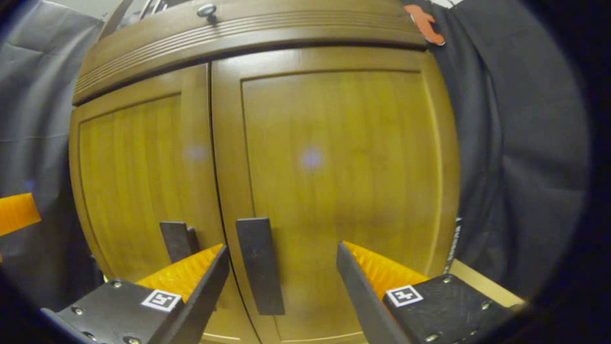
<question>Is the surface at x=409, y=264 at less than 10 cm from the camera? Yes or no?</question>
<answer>no</answer>
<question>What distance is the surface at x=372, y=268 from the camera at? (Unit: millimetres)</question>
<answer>110</answer>
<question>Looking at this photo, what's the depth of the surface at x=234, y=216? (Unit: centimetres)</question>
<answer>20.0</answer>
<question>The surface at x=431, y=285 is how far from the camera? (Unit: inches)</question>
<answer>2.9</answer>
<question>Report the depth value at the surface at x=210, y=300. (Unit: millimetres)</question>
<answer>88</answer>
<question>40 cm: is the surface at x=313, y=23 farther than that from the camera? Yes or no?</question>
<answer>no</answer>
